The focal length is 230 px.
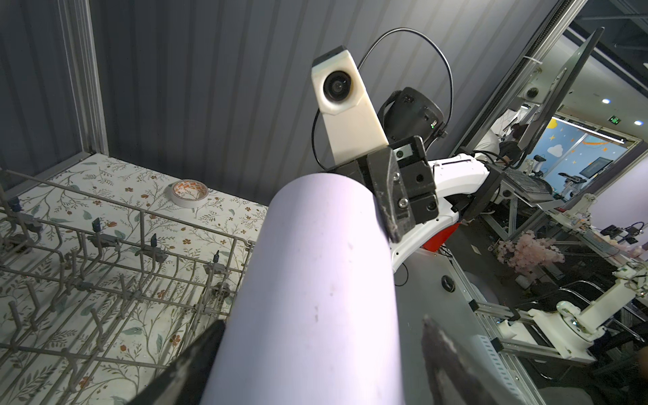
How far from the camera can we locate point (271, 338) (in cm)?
6.5

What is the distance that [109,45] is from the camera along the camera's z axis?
53.2cm

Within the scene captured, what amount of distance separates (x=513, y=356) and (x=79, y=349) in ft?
3.29

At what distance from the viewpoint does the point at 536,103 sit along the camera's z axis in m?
0.61

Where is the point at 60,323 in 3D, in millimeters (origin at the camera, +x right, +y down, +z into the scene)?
(-402, 171, 345)

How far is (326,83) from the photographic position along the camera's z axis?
165 millimetres

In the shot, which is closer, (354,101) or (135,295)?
(354,101)

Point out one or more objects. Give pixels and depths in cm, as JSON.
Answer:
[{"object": "lilac cup", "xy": [316, 298], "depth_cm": 7.3}]

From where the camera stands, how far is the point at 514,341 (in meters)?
0.69

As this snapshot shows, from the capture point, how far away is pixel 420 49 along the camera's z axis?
1.849ft

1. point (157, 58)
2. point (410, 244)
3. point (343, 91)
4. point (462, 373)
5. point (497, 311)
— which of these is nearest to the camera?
point (462, 373)

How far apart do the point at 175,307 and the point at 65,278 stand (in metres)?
0.18

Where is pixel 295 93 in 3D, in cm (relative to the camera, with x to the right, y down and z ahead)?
(-7.8, -27.2, 60.5)

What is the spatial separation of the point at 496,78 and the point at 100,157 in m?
1.09

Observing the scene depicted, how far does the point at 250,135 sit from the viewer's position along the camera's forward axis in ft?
2.17

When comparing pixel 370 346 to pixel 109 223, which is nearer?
pixel 370 346

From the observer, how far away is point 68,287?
34.4cm

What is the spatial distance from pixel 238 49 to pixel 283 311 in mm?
635
